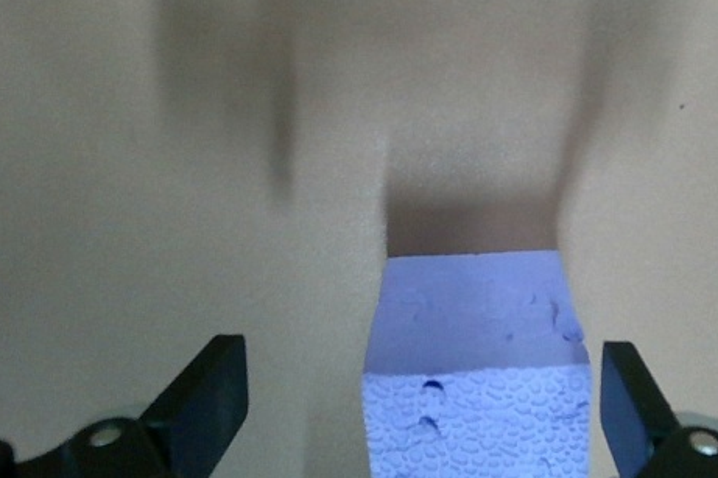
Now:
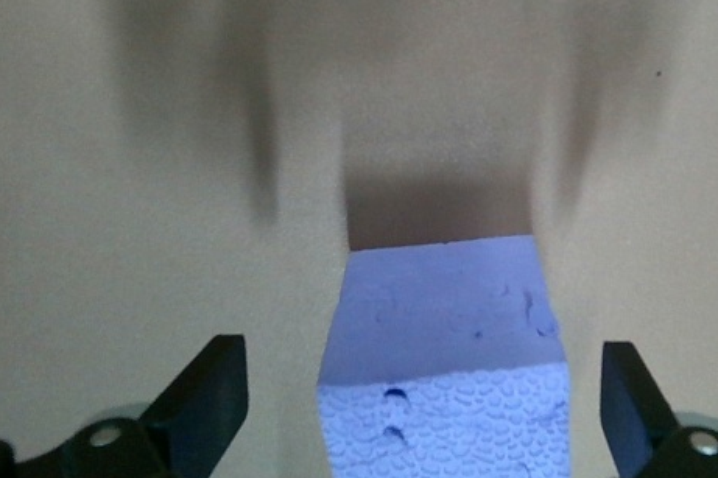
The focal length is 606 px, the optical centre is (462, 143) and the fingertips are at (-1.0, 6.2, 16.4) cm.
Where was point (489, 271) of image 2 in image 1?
[518, 281]
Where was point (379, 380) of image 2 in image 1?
[419, 371]
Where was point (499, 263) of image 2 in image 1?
[527, 275]
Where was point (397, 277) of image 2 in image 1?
[433, 283]
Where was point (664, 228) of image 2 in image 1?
[681, 249]
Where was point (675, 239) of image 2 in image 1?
[691, 260]
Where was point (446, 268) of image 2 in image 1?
[478, 277]
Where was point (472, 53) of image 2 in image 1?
[499, 64]
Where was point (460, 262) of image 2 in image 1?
[491, 272]
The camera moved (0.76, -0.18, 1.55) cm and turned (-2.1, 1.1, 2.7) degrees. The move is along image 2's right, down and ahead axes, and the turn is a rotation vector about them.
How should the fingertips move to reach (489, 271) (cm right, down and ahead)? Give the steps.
Match in image 1: (518, 281)
Lens distortion: small
Corrected for the turn = (518, 281) rotated by (2.1, -1.1, -2.7) degrees = (512, 255)
Parallax in x = 512 − 489 = 23 px
Pixels from centre = 512 − 462 = 50 px
Depth = (focal length × move right − pixels from centre × move ahead) / parallax = (606 × 0.76 − 50 × 1.55) / 23 = (460.56 − 77.5) / 23 = 383.06 / 23 = 16.7 cm
Right of the camera = (x − centre x) × depth / focal length = (489 − 462) × 16.7 / 606 = 0.7 cm
Down from the camera = (y − centre y) × depth / focal length = (271 − 143) × 16.7 / 606 = 3.5 cm
Offset = (right, down, depth) − fingertips = (0.7, 3.5, 16.7) − (-1.0, 6.2, 16.4) = (1.7, -2.7, 0.3) cm
Between the fingers? no
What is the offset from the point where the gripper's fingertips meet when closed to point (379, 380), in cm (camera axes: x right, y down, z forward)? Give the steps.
Match in image 1: (419, 371)
Lens distortion: small
Corrected for the turn = (419, 371) rotated by (2.1, -1.1, -2.7) degrees = (418, 348)
Parallax in x = 418 − 379 = 39 px
Pixels from centre = 418 − 462 = -44 px
Depth = (focal length × move right − pixels from centre × move ahead) / parallax = (606 × 0.76 − (-44) × 1.55) / 39 = (460.56 − (-68.2)) / 39 = 528.76 / 39 = 13.6 cm
Right of the camera = (x − centre x) × depth / focal length = (379 − 462) × 13.6 / 606 = -1.9 cm
Down from the camera = (y − centre y) × depth / focal length = (380 − 143) × 13.6 / 606 = 5.3 cm
Offset = (right, down, depth) − fingertips = (-1.9, 5.3, 13.6) − (-1.0, 6.2, 16.4) = (-0.9, -0.9, -2.8) cm
Between the fingers? maybe
